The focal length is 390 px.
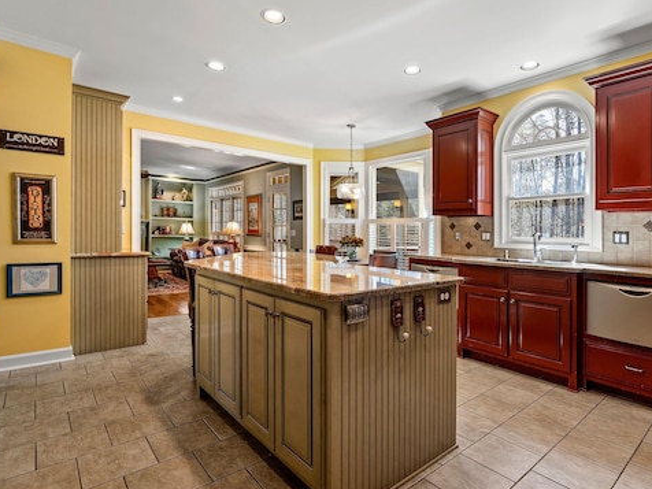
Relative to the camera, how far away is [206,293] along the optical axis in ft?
8.82

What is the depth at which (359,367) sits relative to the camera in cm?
159

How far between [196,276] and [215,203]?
9.01m

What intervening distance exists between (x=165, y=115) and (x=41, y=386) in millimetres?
3573

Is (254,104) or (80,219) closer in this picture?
(80,219)

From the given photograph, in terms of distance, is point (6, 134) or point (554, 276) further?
point (6, 134)

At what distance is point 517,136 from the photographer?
3.99 metres

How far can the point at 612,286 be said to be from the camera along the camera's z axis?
263cm

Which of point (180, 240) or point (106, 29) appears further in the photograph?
point (180, 240)

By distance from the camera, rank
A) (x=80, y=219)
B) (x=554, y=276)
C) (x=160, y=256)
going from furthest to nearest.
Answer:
(x=160, y=256) > (x=80, y=219) > (x=554, y=276)

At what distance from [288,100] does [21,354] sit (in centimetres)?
367

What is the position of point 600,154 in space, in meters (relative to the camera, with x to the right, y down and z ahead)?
(2.26, -0.74, 3.03)

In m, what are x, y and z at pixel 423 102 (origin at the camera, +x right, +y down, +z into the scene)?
(1.21, -1.73, 4.70)

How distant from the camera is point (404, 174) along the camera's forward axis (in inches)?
244

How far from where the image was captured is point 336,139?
649cm

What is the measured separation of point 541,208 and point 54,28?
15.0ft

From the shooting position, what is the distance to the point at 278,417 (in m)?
1.85

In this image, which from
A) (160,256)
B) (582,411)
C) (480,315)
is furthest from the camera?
(160,256)

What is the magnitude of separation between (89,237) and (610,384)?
15.8ft

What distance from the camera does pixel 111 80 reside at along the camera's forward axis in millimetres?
4296

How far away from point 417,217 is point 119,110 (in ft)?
13.3

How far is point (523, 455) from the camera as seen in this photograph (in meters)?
1.98

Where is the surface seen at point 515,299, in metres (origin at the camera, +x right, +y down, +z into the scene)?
(1.64, 0.47, 3.18)
